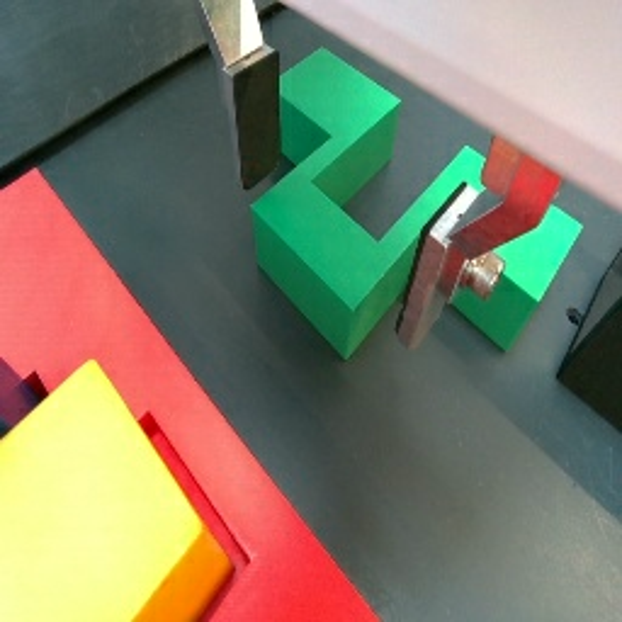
[request] From the camera, how far is the point at (479, 372)? No need to be exact.
[reply] 17 cm
[request] Is the point at (552, 52) nearer to the point the photo was taken from than the point at (215, 351)? (Y/N)
[reply] Y
[request] is the point at (173, 61) behind the point at (343, 161) depth-wise
(Y/N)
[reply] Y
